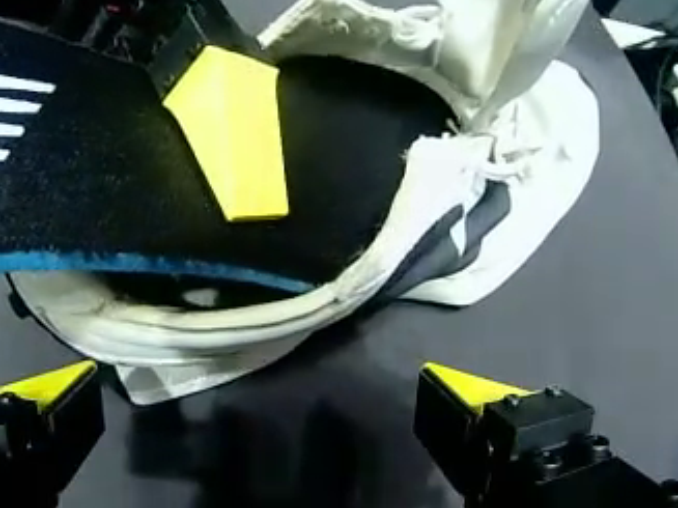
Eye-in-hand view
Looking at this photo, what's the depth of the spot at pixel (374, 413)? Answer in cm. 19.0 cm.
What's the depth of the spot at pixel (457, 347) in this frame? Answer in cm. 20.7 cm.
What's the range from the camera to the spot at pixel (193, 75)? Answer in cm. 8.9 cm.
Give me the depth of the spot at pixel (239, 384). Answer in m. 0.183 m.
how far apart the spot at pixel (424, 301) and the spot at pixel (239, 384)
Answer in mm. 94 mm.
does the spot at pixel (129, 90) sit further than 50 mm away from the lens Yes.
